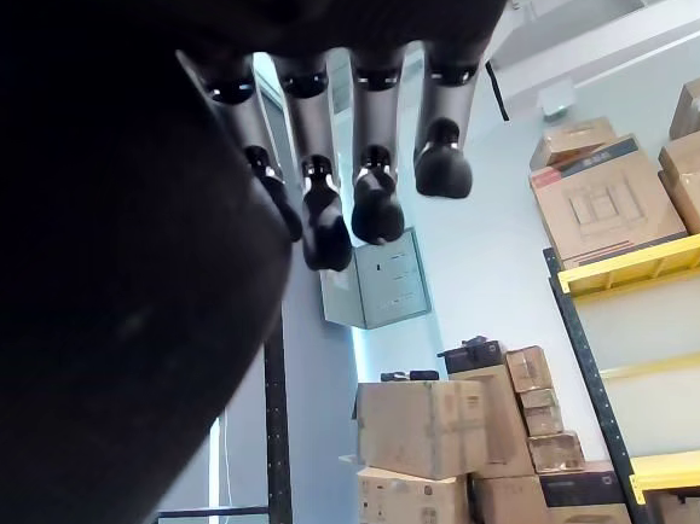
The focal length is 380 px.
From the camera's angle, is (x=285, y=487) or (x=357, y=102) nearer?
(x=357, y=102)

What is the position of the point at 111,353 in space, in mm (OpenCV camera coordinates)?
(-40, 15, 62)

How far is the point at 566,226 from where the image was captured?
4.267ft

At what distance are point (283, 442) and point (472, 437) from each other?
0.700 meters

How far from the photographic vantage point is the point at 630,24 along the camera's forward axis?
5.359ft

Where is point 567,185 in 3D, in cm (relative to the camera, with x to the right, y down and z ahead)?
(73.6, -25.9, 133.7)

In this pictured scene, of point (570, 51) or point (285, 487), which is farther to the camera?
point (570, 51)

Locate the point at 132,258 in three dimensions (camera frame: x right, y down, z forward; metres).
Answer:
(-0.037, 0.000, 0.065)

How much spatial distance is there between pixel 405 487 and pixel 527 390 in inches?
20.59

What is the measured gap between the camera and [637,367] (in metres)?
1.268

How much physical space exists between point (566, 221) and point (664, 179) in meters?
0.274

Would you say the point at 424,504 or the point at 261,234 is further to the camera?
the point at 424,504

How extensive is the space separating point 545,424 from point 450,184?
4.538ft

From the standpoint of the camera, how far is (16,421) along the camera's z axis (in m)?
0.054

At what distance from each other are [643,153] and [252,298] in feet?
4.973

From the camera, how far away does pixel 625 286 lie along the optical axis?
133.6 cm

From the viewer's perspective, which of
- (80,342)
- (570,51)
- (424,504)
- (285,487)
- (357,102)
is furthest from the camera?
(570,51)

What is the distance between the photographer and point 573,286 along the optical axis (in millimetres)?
1250

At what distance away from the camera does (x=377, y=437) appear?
1208 millimetres

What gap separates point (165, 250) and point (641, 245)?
141.9 centimetres

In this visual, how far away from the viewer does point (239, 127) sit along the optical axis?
9.2cm

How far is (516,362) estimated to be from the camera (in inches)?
52.03

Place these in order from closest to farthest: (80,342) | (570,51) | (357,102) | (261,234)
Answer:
(80,342)
(261,234)
(357,102)
(570,51)
